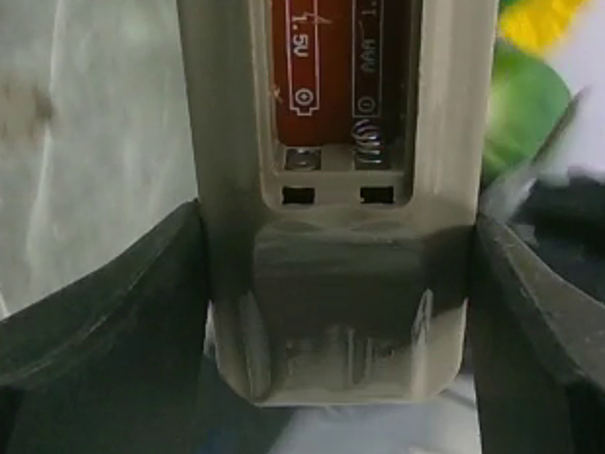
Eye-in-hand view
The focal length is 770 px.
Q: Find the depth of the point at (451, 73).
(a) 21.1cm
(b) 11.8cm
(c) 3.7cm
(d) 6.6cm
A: (b)
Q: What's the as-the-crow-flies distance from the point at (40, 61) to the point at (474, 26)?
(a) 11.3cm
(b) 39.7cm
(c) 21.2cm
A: (c)
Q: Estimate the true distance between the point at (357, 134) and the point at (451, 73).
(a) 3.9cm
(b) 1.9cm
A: (b)
